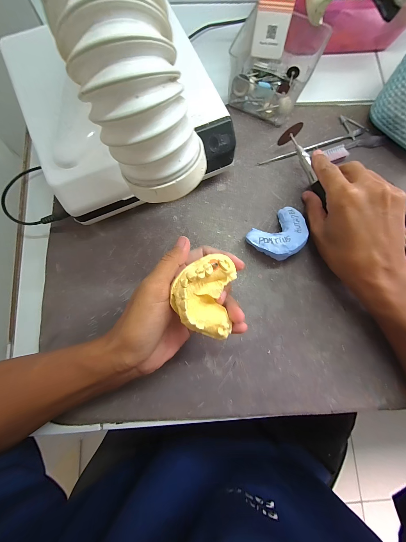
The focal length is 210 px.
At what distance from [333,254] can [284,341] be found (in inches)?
4.34

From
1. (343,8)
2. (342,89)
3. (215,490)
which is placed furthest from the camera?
(342,89)

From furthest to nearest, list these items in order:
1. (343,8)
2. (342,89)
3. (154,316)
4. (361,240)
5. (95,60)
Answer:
(342,89)
(343,8)
(361,240)
(154,316)
(95,60)

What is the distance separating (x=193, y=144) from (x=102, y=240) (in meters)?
0.170

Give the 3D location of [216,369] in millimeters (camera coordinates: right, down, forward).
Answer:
(15, 110, 237)

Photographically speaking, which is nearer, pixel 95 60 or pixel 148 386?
pixel 95 60

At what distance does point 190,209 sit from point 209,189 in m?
0.038

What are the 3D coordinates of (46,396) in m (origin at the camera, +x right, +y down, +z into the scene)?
(-0.133, 0.107, 0.180)

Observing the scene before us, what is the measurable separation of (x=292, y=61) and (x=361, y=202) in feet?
0.787

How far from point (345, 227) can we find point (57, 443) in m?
0.839

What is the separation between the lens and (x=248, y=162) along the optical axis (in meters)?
0.281

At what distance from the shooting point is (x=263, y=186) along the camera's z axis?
0.275 metres

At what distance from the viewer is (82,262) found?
0.252 meters

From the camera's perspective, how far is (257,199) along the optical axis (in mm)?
272

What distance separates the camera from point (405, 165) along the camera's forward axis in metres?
0.282

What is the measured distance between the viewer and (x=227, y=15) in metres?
0.267

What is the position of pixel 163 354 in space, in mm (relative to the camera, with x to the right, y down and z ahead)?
(-36, 77, 195)

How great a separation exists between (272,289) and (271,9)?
1.040 feet

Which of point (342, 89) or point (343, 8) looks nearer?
point (343, 8)

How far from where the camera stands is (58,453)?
0.581 m

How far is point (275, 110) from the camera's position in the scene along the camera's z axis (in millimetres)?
284

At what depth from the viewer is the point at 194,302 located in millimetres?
178

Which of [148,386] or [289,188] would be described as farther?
[289,188]
